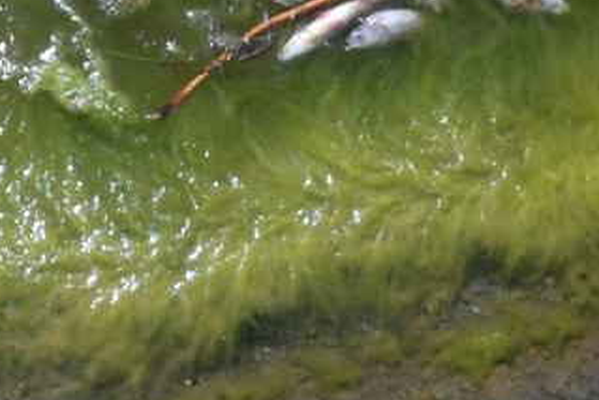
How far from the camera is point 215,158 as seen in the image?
258cm

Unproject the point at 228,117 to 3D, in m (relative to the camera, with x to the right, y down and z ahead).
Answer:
(-0.17, -0.20, 2.59)

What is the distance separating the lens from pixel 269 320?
2540mm

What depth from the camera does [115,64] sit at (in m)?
2.59

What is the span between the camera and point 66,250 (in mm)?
2556

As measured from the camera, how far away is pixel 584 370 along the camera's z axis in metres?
2.47

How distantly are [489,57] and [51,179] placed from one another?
44.0 inches

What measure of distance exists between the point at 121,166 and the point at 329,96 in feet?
1.75

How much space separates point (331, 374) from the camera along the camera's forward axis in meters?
2.51

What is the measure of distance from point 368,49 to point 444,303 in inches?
25.9

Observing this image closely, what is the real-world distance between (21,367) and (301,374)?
25.5 inches

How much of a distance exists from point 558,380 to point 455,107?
71cm

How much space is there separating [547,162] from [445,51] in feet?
1.25

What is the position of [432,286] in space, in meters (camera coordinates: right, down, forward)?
(0.32, 0.21, 2.53)

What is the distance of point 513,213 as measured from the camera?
8.31ft

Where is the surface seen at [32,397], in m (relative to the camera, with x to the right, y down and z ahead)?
(-0.61, 0.45, 2.53)

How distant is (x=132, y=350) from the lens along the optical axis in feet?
8.28

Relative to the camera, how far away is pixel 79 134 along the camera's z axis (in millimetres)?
2590
